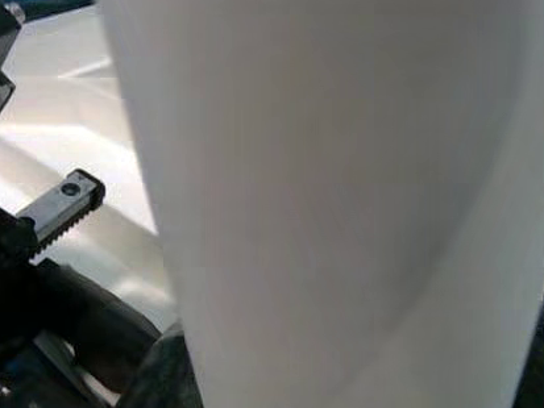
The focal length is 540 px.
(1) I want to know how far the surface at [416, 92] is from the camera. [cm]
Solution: Roughly 4.3 cm.
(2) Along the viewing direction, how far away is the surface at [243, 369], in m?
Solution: Close to 0.050 m.
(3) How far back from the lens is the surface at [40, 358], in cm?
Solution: 13.6 cm.
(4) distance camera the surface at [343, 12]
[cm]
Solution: Somewhere near 4.0 cm.
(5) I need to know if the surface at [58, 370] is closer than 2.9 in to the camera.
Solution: no
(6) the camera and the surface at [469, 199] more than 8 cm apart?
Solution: no
